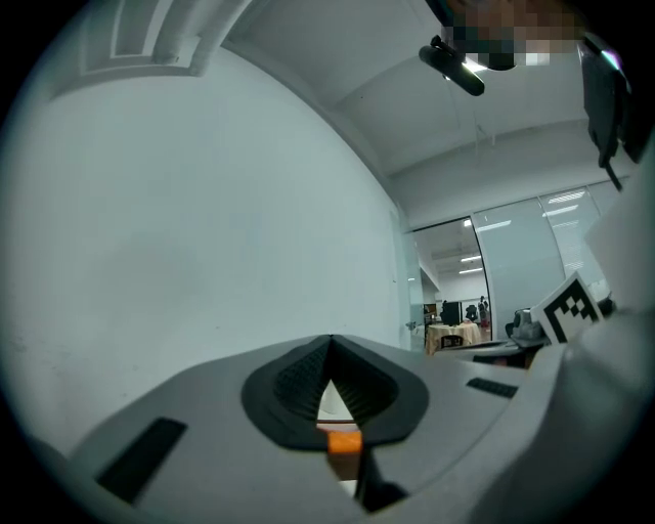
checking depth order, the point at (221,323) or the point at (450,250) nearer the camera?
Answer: the point at (221,323)
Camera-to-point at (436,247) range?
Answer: approximately 4.27 m
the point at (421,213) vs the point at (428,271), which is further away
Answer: the point at (428,271)
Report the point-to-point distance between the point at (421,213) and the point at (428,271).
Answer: approximately 2.23 m
